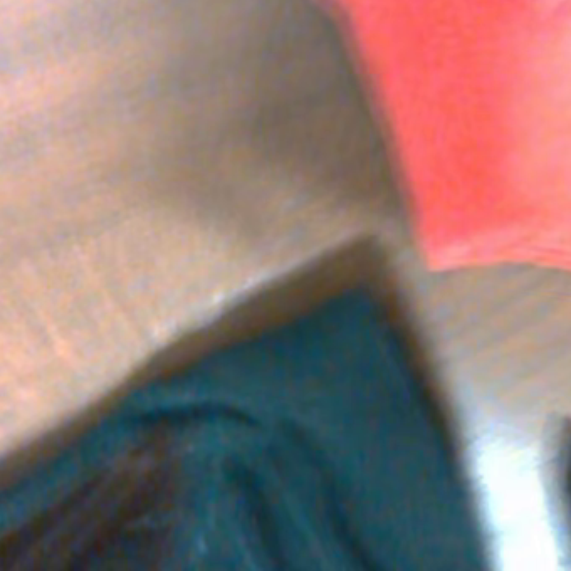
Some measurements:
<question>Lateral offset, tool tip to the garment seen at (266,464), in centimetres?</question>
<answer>About 2.9 centimetres left.</answer>
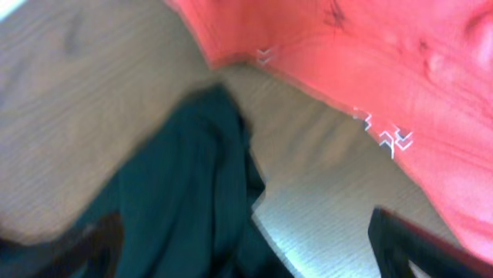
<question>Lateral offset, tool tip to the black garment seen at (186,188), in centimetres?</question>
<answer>About 6.1 centimetres left.</answer>
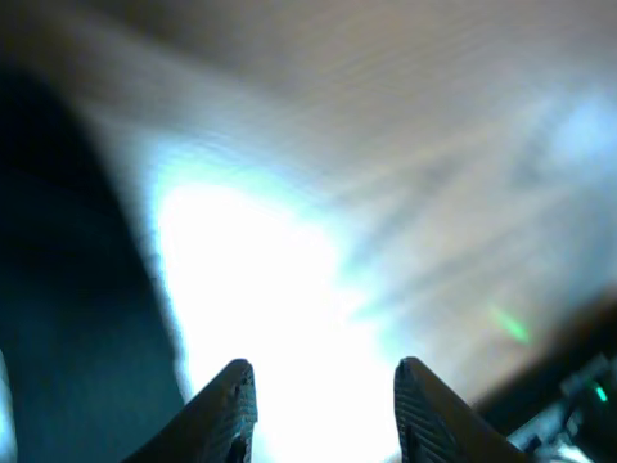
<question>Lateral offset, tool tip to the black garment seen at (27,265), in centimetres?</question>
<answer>About 10.1 centimetres left.</answer>
